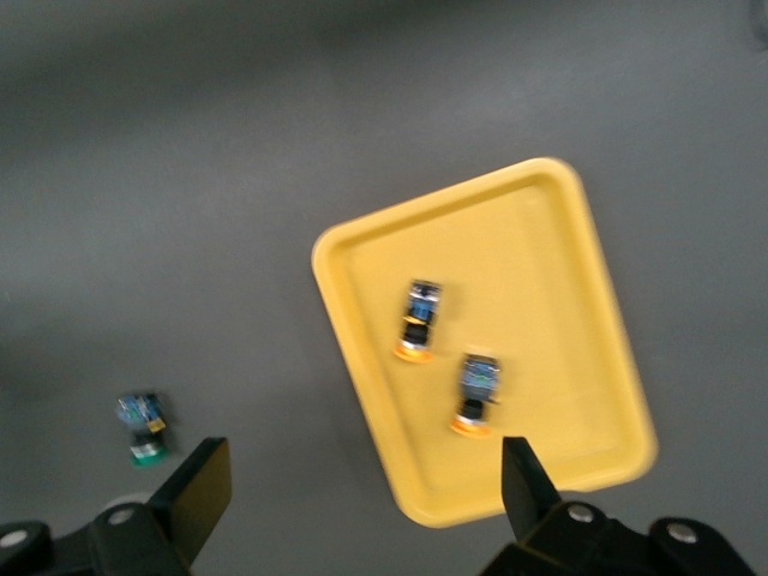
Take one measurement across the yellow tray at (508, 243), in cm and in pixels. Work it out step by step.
Real size ~ 27.1 cm
Edge pixels: (356, 388), (617, 308)
Size in pixels = sqrt((617 - 356)**2 + (388 - 308)**2) = 273 px
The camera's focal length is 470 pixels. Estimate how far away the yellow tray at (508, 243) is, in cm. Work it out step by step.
Distance from the camera = focal length * real size / size in pixels = 470 * 27.1 / 273 = 46.7 cm
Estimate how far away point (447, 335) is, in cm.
49.2
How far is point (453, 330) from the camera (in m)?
0.491
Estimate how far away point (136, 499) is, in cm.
57.0
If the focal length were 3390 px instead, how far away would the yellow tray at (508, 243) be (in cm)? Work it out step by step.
Distance from the camera = focal length * real size / size in pixels = 3390 * 27.1 / 273 = 336.5 cm
